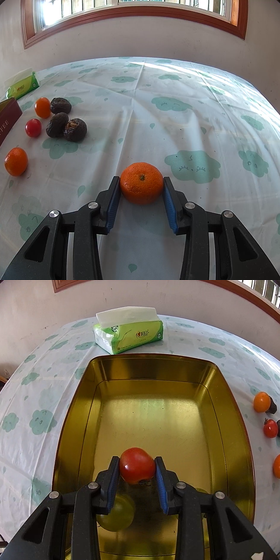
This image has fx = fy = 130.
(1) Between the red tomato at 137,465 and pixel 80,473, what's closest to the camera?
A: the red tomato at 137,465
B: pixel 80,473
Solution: A
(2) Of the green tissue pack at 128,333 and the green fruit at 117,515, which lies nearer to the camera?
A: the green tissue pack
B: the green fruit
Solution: B
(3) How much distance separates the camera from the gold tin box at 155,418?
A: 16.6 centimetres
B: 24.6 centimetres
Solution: A
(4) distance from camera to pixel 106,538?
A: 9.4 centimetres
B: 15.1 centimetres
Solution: A
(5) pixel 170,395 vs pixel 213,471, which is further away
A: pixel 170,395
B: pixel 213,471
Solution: A
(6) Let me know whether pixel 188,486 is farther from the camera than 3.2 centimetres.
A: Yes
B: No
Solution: A
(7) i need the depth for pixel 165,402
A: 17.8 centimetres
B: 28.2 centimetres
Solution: A
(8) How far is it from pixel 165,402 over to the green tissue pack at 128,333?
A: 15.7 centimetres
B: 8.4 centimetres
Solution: A
